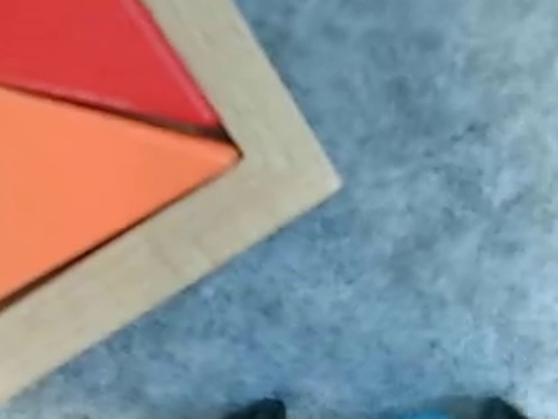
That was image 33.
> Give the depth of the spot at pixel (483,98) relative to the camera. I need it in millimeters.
107 millimetres
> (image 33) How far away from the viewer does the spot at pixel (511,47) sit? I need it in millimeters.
105 millimetres
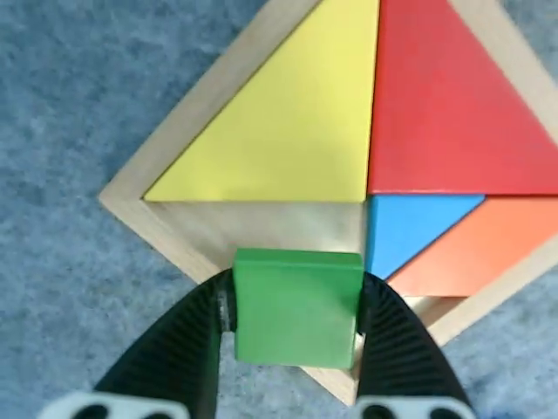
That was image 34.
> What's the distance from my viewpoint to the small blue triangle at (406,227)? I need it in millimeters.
125 millimetres
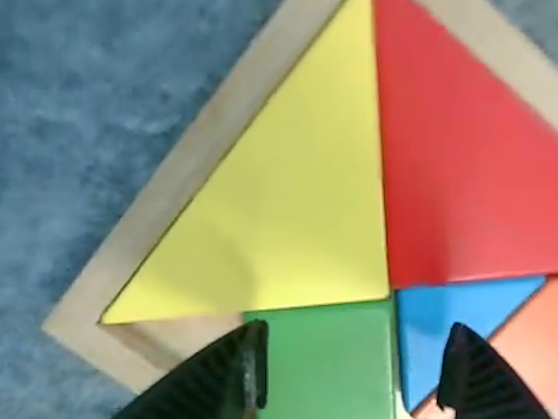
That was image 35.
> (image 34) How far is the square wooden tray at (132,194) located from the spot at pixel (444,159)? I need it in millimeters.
98 millimetres
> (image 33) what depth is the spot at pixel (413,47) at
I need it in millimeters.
105 millimetres
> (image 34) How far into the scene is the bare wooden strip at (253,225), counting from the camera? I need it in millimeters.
136 millimetres
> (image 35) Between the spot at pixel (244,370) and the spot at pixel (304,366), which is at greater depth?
the spot at pixel (304,366)
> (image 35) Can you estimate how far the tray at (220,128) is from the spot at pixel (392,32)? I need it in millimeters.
41 millimetres
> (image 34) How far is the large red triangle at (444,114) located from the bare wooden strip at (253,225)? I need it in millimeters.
70 millimetres
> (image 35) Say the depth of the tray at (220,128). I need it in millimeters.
119 millimetres
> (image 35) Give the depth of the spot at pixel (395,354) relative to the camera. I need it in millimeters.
132 millimetres
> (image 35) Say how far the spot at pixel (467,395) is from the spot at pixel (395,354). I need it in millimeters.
38 millimetres
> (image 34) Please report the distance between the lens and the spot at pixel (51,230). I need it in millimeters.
138 millimetres
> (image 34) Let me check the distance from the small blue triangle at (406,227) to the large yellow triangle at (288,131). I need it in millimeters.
48 millimetres
